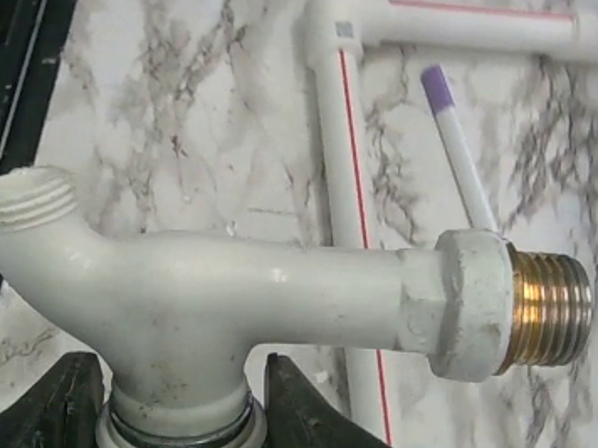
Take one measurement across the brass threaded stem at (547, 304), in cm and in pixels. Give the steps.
Physical size: about 1.9 cm
Edge pixels: (543, 364), (551, 254)
Size in the image = sqrt((551 - 543)^2 + (364 - 254)^2) = 110 px
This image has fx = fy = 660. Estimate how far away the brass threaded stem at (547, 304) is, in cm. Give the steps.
Distance = focal length * physical size / size in the image = 660 * 1.9 / 110 = 11.4 cm
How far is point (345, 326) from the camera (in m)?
0.112
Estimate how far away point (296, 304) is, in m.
0.112
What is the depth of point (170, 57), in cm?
39.5
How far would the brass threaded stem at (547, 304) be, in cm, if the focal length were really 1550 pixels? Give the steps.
Distance = focal length * physical size / size in the image = 1550 * 1.9 / 110 = 26.8 cm
